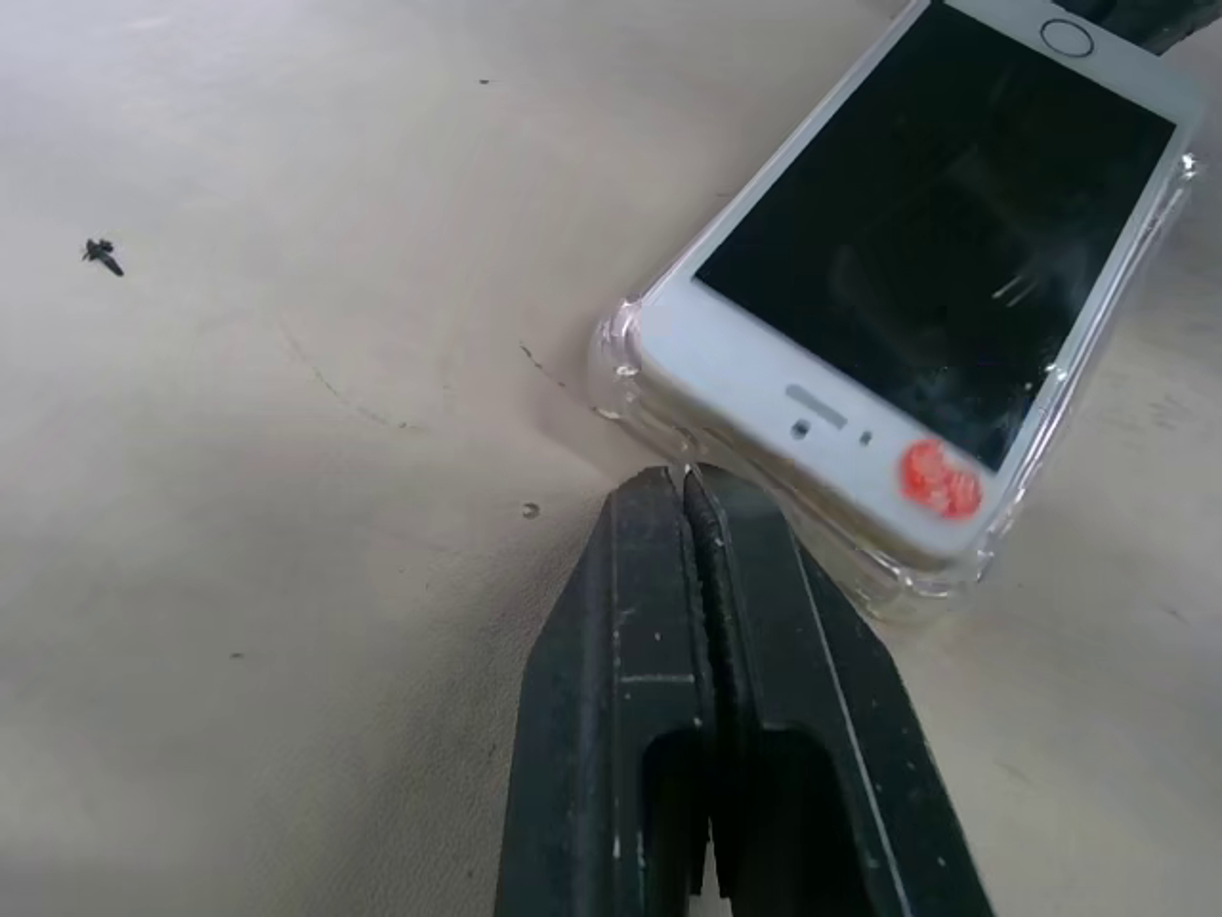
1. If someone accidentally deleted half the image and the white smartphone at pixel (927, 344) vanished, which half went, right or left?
right
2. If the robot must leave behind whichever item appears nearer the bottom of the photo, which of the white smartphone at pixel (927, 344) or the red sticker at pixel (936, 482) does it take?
the white smartphone
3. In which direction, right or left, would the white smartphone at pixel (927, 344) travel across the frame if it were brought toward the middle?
left
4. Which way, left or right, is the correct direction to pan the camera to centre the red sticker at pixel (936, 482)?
right
